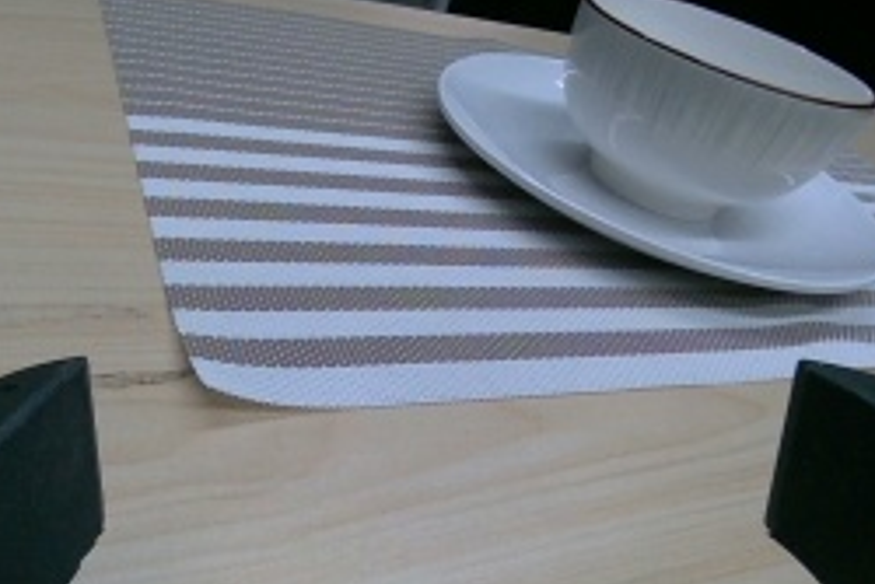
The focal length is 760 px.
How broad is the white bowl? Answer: approximately 10 cm
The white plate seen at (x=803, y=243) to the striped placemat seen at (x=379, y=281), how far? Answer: approximately 20 cm
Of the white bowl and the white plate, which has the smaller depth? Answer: the white bowl
